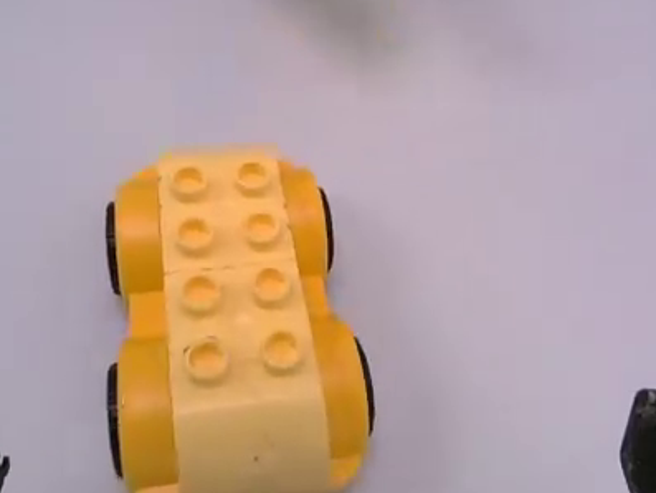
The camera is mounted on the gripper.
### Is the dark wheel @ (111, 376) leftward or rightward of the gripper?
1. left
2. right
1.

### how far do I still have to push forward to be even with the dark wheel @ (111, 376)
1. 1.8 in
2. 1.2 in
1.

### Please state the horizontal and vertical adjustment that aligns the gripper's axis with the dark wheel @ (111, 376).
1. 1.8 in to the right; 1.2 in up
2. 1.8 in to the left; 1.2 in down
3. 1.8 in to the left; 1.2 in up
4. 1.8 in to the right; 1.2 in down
2.

